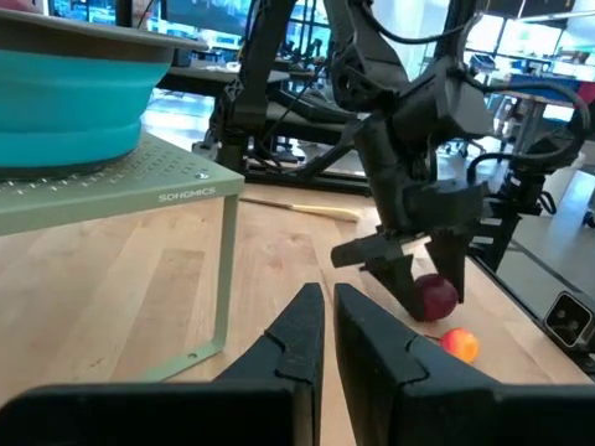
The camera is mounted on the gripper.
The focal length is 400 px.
How much is the width of the dark red ball located at (435, 289) in mm? Digits only.
35
Checking: how far is the dark red ball located at (435, 289) from my camera right now in mm? Digits only.
401
